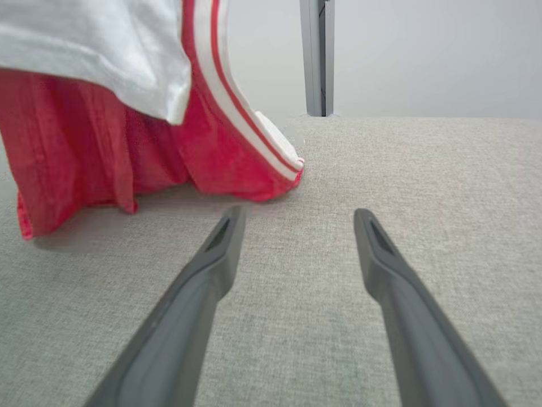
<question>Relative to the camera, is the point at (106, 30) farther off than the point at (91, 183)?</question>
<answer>No.</answer>
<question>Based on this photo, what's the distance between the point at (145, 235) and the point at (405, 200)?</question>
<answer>~19.4 cm</answer>
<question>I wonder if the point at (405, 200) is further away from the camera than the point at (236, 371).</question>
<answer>Yes.</answer>
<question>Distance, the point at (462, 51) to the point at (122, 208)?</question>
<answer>Roughly 62.2 cm.</answer>
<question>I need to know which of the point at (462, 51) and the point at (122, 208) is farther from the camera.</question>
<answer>The point at (462, 51), by depth.</answer>
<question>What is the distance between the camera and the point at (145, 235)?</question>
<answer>That's 21.1 cm.</answer>
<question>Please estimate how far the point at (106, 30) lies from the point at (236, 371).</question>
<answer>Around 17.5 cm.</answer>
